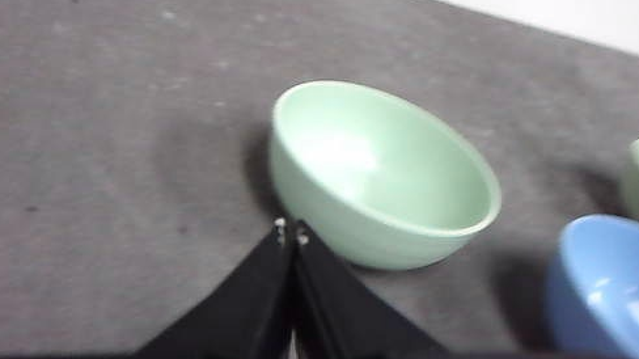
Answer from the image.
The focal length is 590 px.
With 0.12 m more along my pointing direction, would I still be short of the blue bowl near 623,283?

Yep.

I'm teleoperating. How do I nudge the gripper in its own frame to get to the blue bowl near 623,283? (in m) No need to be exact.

Right: 0.21 m, down: 0.15 m and forward: 0.20 m.

